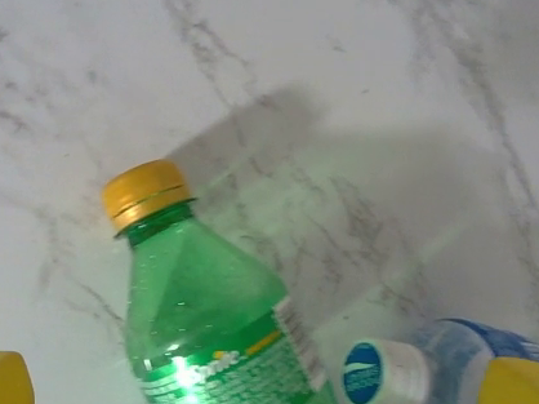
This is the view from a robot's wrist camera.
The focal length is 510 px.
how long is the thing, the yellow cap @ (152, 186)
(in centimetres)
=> 2.8 cm.
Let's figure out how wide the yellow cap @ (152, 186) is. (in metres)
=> 0.016 m.
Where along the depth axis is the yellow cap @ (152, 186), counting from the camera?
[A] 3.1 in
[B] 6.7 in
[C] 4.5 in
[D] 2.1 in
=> [B] 6.7 in
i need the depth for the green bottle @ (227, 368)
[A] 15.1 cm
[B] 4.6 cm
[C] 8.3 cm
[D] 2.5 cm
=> [A] 15.1 cm
